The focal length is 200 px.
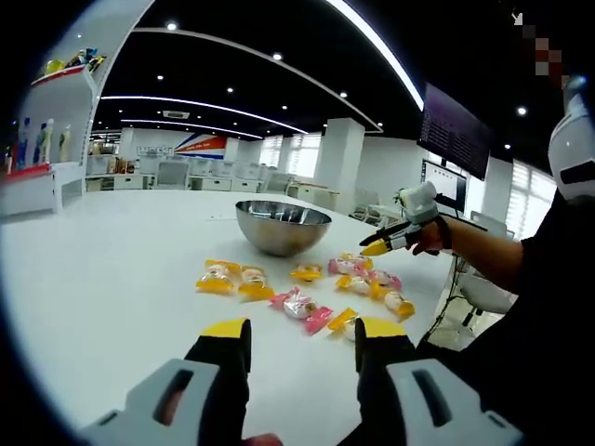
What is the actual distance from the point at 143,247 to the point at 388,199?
514.4 centimetres

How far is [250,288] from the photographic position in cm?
24.3

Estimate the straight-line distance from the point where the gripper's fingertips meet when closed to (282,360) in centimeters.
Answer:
8.6

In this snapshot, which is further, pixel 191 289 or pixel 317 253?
pixel 317 253

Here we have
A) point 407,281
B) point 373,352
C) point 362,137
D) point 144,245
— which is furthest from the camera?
point 362,137

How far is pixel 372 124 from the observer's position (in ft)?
13.54

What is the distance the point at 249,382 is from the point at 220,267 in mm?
179

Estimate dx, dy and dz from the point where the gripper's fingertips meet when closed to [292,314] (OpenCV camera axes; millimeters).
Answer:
(-11, 55, 94)

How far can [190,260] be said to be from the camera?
0.966ft

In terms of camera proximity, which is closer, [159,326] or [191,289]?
[159,326]

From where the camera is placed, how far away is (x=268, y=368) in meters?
0.14

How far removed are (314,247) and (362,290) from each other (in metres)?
0.21

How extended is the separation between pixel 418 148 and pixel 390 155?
0.84 meters

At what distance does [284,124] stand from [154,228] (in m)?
5.86

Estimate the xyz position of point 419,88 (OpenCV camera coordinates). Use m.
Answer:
(1.705, -2.022, 1.966)

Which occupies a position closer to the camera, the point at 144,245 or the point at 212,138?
the point at 144,245

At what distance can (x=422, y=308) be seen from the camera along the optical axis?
269 mm

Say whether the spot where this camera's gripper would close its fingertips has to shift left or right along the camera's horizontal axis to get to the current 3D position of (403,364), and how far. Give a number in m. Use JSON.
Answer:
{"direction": "right", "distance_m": 0.040}

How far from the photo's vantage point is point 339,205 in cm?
445.7

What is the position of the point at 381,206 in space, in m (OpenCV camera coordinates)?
(1.034, -0.261, 2.455)

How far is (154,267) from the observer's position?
0.792 feet

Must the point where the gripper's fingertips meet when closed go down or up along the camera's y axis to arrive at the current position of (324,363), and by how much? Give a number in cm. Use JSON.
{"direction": "down", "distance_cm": 8.5}

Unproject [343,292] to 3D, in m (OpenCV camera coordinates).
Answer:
(0.064, 0.106, 0.300)

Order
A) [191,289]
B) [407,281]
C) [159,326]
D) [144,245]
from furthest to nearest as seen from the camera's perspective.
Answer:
[407,281]
[144,245]
[191,289]
[159,326]

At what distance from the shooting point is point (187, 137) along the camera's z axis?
5.96 m

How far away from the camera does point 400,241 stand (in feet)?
1.16

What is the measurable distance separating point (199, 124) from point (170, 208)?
676.5cm
